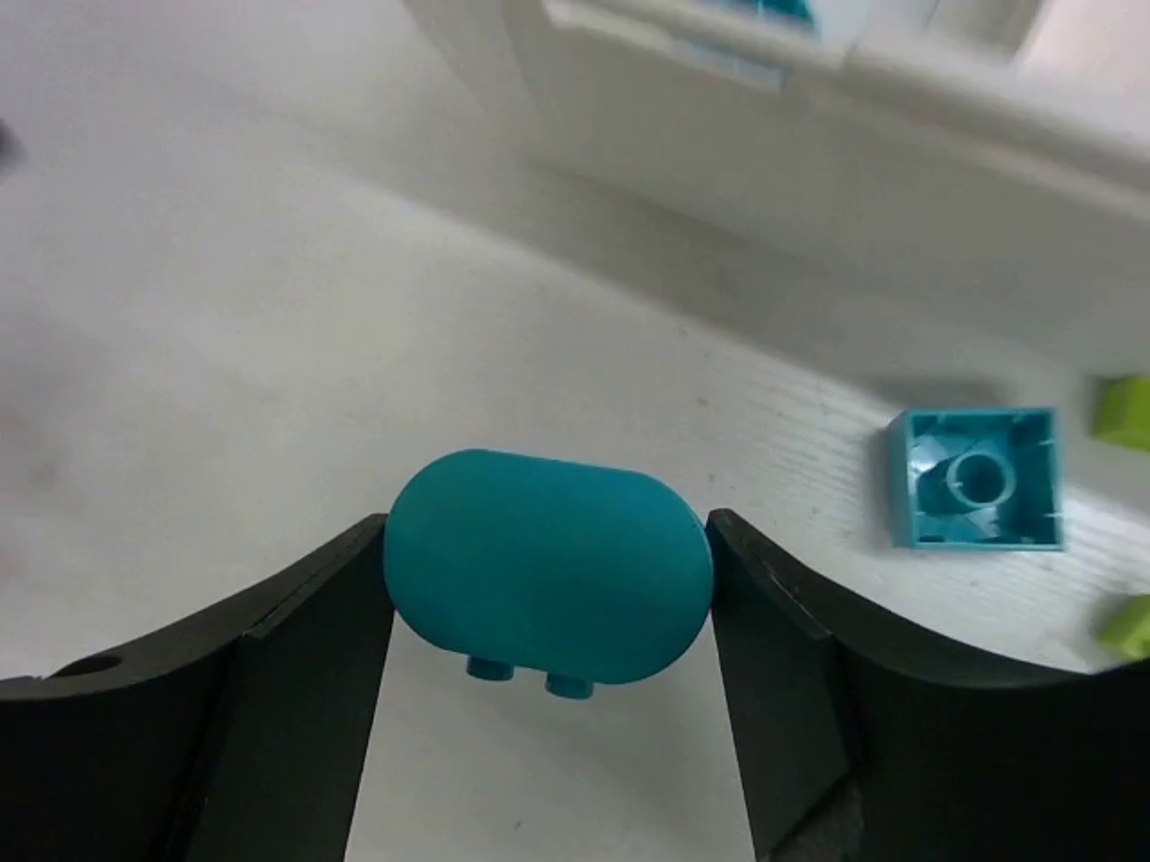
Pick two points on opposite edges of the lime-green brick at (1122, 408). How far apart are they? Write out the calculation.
True size ≈ 1.6 cm
Edge pixels: (1122, 379), (1122, 444)
Size in pixels = 444 - 379 = 65 px
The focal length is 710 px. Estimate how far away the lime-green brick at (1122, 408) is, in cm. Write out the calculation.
Depth = focal length · true size / size in pixels = 710 · 1.6 / 65 = 17.5 cm
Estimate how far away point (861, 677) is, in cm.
6.8
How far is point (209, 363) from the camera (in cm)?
23.8
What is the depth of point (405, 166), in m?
0.235
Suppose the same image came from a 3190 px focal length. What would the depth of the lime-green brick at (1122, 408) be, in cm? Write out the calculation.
Depth = focal length · true size / size in pixels = 3190 · 1.6 / 65 = 78.5 cm
